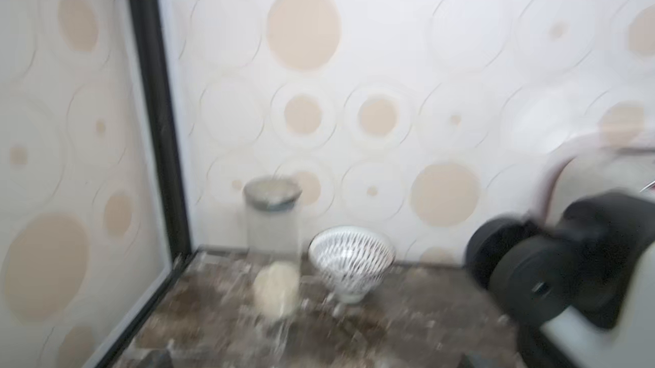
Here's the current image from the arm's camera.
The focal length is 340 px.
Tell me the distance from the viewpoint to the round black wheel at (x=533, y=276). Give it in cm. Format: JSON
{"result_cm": 21.0}

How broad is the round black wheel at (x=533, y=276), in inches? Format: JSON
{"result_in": 2.1}

